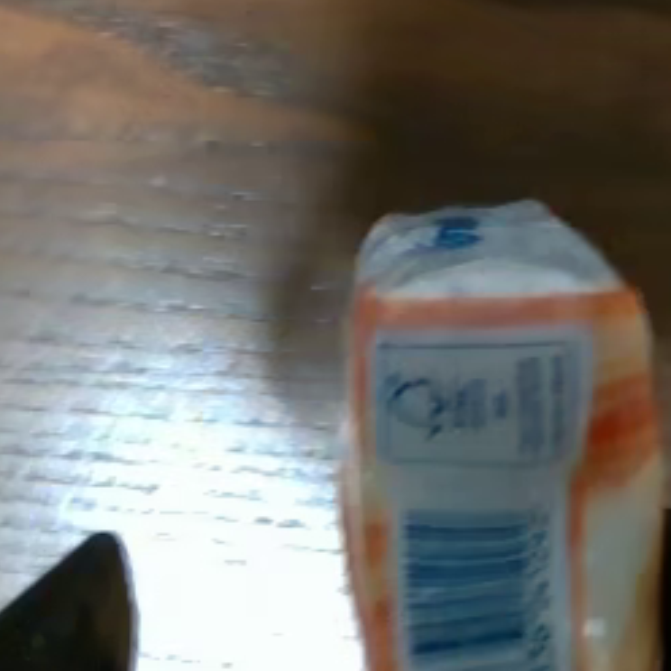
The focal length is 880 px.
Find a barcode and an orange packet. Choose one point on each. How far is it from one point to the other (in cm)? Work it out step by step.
Barcode: pixel (480, 631), depth ≈ 7.5 cm
Orange packet: pixel (504, 453), depth ≈ 7.1 cm
Offset in the image plane ≈ 1.6 cm
Depth offset = 7.5 − 7.1 = 0.4 cm
Straight-line distance = √(offset in the image plane² + depth offset²) = √(1.6² + 0.4²) = 1.6 cm
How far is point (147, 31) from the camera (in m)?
0.121
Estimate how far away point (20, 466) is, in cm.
13.4
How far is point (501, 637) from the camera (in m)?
0.075
